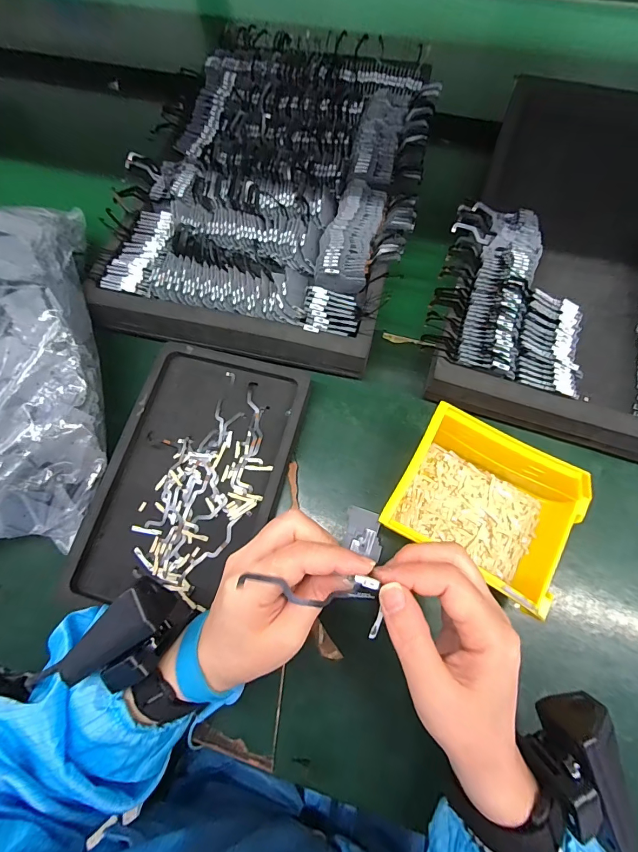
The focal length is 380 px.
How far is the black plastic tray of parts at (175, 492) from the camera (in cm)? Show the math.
Opposite edges: (217, 351), (110, 603)
Real size ≈ 24.9 cm
Size in pixels = √((217 - 110)² + (603 - 351)²) = 274 px
Distance from the camera = focal length · real size / size in pixels = 380 · 24.9 / 274 = 34.5 cm
